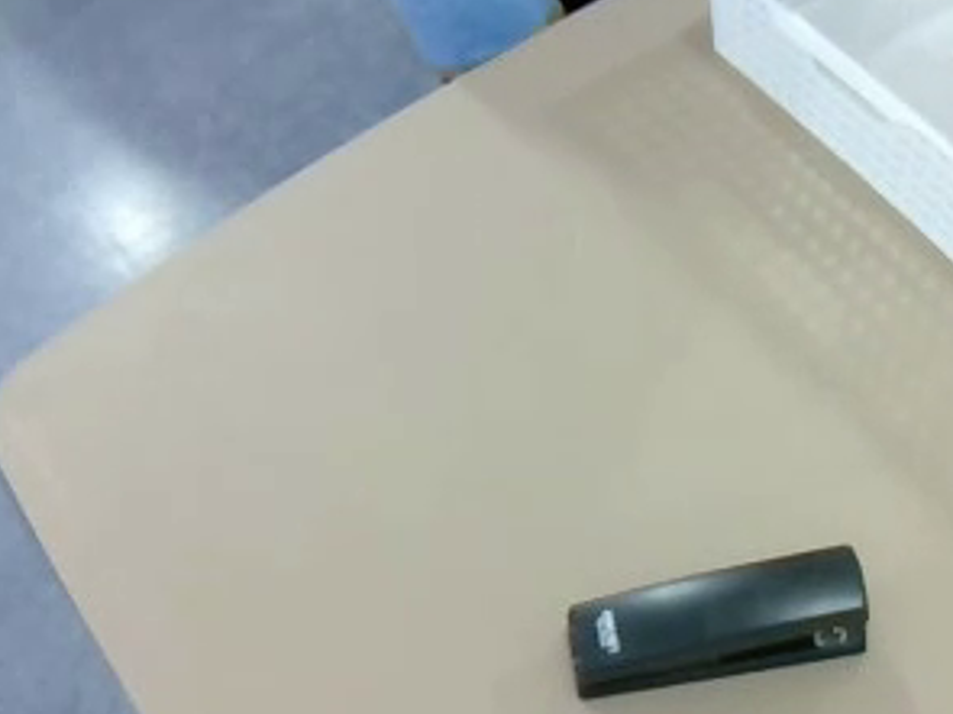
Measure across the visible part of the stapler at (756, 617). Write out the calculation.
Actual size ≈ 11.4 cm
Edge pixels: (569, 655), (867, 596)
Size in the image = √((867 − 569)² + (655 − 596)²) = 304 px
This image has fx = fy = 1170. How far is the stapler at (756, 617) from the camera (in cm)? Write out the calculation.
Depth = focal length × actual size / size in the image = 1170 × 11.4 / 304 = 43.9 cm
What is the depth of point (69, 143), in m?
1.793
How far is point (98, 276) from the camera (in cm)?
168.4
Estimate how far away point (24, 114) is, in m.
1.830
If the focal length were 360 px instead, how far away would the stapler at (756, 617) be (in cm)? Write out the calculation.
Depth = focal length × actual size / size in the image = 360 × 11.4 / 304 = 13.5 cm
